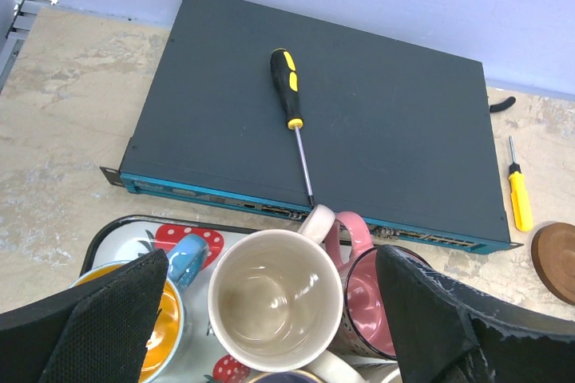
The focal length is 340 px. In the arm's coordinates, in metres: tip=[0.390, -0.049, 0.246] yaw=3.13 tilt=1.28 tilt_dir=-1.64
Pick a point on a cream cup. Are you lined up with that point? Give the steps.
Cream cup: at (275, 299)
Spot straight below the gripper: (240, 312)
Offset right in the image ≈ 0.036 m
Offset up in the image ≈ 0.013 m
Image right, in the arm's axes = (cos(yaw), sin(yaw)) = (cos(3.13), sin(3.13)) = (-1.000, 0.012)
Image up, in the arm's axes = (-sin(yaw), cos(yaw)) = (-0.012, -1.000)
Move = offset right × image right + offset up × image up = 0.036 × (-1.000, 0.012) + 0.013 × (-0.012, -1.000) = (-0.036, -0.013) m
Goal = tip + move = (0.390, -0.049) + (-0.036, -0.013) = (0.354, -0.062) m
Distance to move = √((-0.036)² + (-0.013)²) = 0.038 m
Lined up (within 0.02 m)? 0.038 ≥ 0.02, so no
